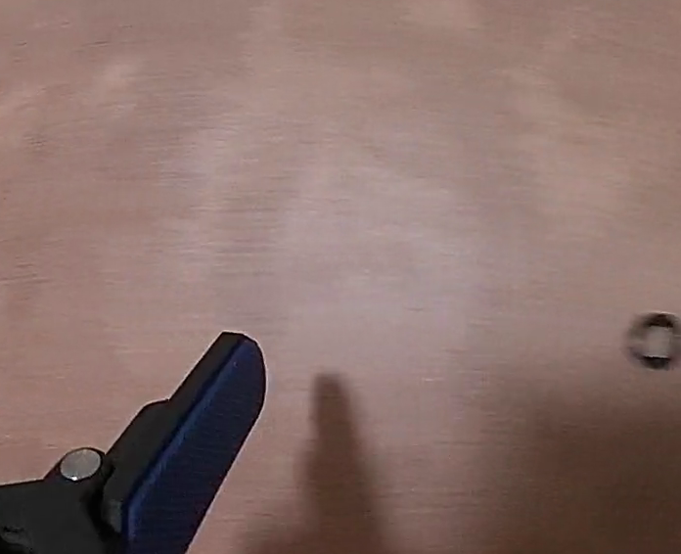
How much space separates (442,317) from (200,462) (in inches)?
2.91

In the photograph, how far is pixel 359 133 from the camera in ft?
0.533

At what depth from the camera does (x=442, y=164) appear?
15.4 centimetres

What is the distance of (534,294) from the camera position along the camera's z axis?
142 mm

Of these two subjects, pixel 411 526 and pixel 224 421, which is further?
pixel 411 526

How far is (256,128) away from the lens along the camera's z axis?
17.2cm

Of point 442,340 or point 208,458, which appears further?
point 442,340

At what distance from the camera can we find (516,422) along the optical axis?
0.456 ft

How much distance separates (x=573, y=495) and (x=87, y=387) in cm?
14.2

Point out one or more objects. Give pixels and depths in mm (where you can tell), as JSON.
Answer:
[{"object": "pink cloth", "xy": [448, 86], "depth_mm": 157}, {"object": "small dark ring", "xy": [657, 341]}]

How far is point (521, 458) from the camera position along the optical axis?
13.7cm

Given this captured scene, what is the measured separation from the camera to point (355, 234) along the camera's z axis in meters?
0.158

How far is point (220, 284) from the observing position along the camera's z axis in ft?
0.549

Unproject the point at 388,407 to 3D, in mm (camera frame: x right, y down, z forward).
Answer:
(11, 33, 149)

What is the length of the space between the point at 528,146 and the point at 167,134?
0.362 ft

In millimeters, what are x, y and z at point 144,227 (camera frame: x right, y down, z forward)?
(-61, -13, 178)

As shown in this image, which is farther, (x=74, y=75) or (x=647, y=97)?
(x=74, y=75)

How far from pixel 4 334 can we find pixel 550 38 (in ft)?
0.671
